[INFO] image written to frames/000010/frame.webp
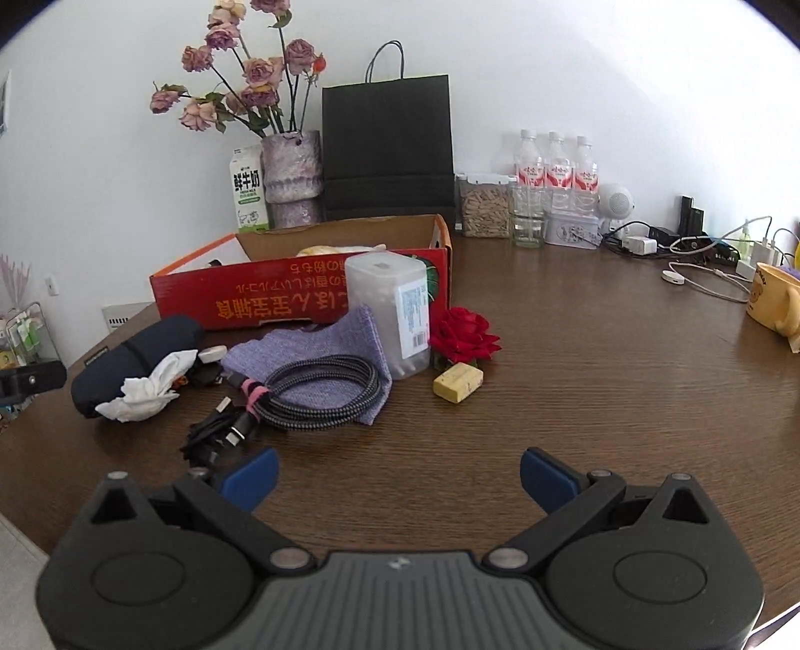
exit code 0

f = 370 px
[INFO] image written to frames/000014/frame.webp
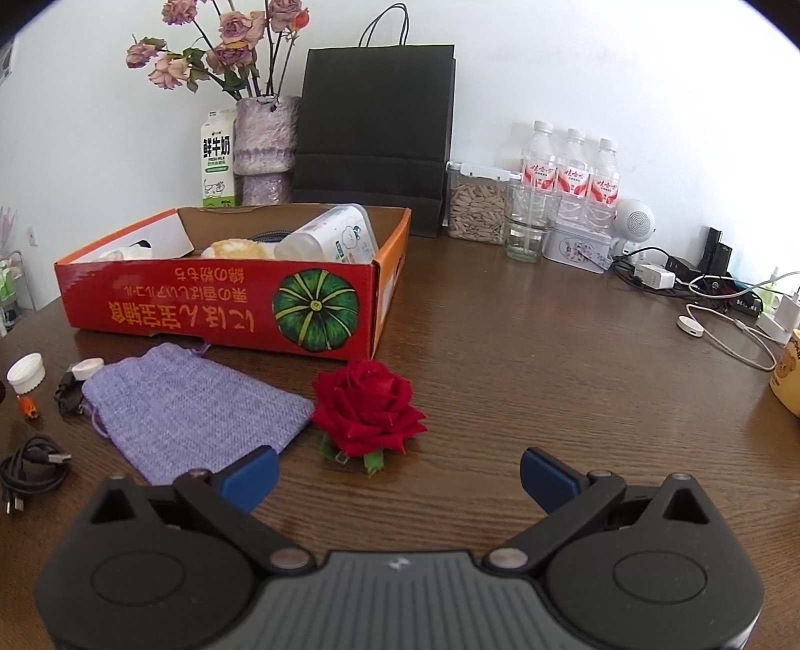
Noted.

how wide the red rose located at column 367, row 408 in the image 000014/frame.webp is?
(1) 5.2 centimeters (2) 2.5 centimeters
1
